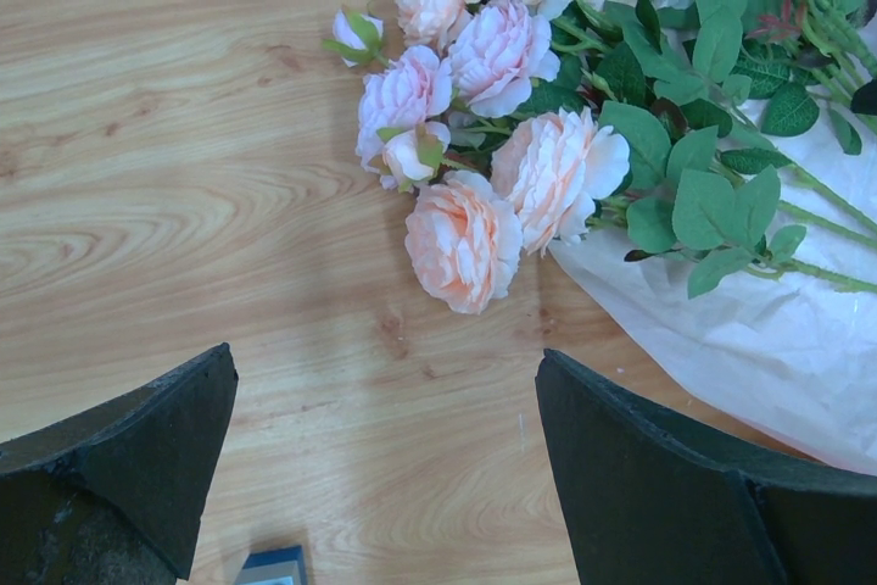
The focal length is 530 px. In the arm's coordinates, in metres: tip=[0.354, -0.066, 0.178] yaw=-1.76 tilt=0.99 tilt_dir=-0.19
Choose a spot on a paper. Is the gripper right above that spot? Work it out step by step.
Paper: at (777, 347)
Where the gripper would land: (384, 353)
Offset right in the picture ≈ 0.241 m
Offset up in the picture ≈ 0.004 m
Picture right, in the arm's axes = (cos(yaw), sin(yaw)) = (cos(-1.76), sin(-1.76)) = (-0.188, -0.982)
Picture up, in the arm's axes = (-sin(yaw), cos(yaw)) = (0.982, -0.188)
Move = offset right · picture right + offset up · picture up = 0.241 · (-0.188, -0.982) + 0.004 · (0.982, -0.188) = (-0.041, -0.237) m
Target = tip + move = (0.354, -0.066) + (-0.041, -0.237) = (0.313, -0.303) m
Length of the move = √((-0.041)² + (-0.237)²) = 0.241 m
Lined up (within 0.02 m)? 0.241 ≥ 0.02, so no
